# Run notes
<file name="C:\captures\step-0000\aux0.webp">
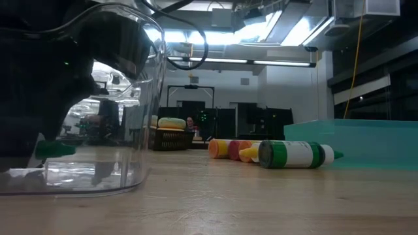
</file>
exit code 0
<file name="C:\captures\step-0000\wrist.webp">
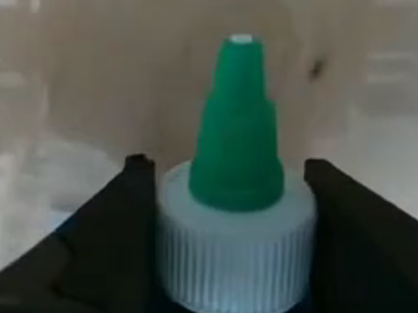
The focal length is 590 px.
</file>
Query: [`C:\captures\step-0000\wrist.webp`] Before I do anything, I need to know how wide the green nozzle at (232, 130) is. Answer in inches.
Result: 0.4 in
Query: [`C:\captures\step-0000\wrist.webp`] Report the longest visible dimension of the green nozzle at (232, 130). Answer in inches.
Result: 1.0 in
